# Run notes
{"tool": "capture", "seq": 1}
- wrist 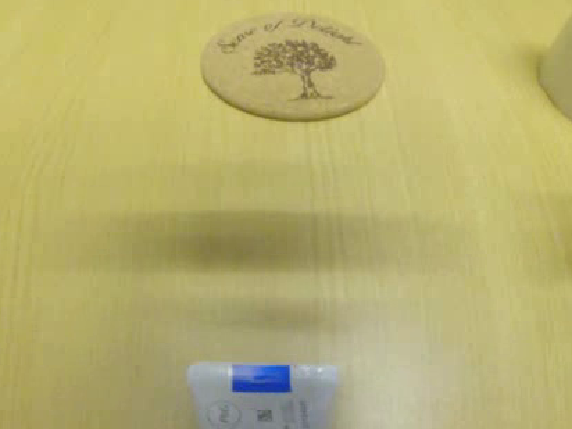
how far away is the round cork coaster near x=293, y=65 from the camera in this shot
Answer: 24.4 centimetres
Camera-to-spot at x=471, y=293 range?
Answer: 17.4 centimetres
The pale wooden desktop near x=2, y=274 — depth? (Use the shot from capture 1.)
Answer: 16.7 centimetres
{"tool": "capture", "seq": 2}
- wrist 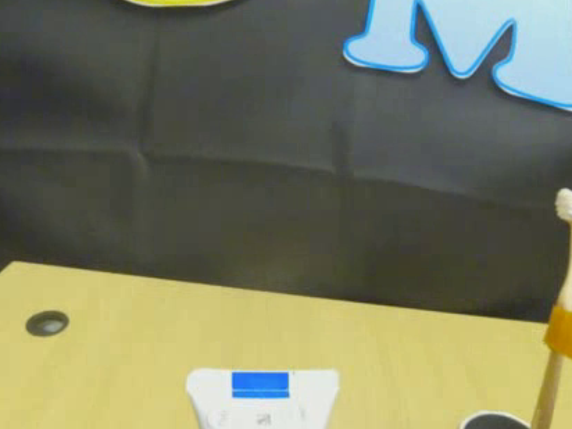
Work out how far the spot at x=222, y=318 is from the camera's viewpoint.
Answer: 61.5 centimetres
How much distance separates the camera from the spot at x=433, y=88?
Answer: 67.5 centimetres
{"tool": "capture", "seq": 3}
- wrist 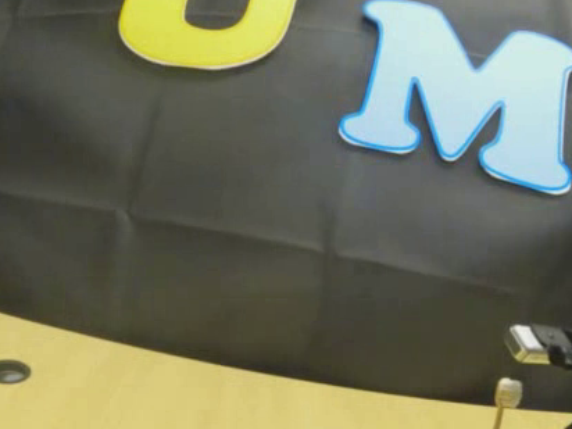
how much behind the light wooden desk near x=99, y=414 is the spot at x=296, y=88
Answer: 33.3 centimetres
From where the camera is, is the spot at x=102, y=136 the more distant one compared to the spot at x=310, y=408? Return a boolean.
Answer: true
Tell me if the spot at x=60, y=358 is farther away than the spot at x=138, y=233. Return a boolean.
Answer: false
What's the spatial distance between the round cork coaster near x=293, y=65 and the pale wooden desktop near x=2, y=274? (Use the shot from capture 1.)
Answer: 19.4 centimetres
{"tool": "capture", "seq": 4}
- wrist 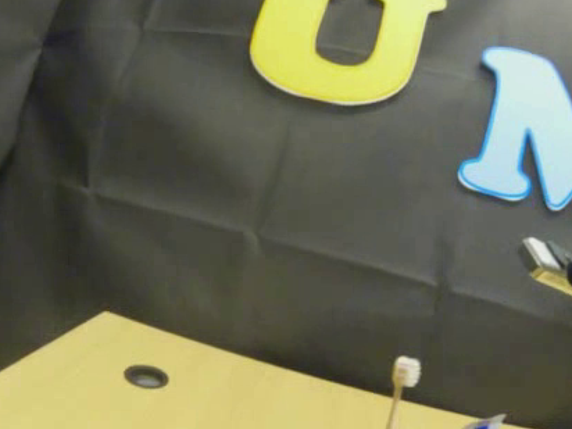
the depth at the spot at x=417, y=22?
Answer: 81.2 centimetres
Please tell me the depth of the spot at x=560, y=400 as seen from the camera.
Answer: 69.1 centimetres
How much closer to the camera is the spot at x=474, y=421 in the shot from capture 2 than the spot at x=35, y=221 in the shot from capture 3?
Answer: 39.2 centimetres
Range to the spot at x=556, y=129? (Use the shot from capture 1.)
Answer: 23.2 centimetres
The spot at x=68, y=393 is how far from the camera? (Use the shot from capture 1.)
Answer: 14.3 centimetres
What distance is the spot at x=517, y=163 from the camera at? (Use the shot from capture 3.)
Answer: 71.9 centimetres
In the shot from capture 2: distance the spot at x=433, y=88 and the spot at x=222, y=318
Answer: 52.8 centimetres
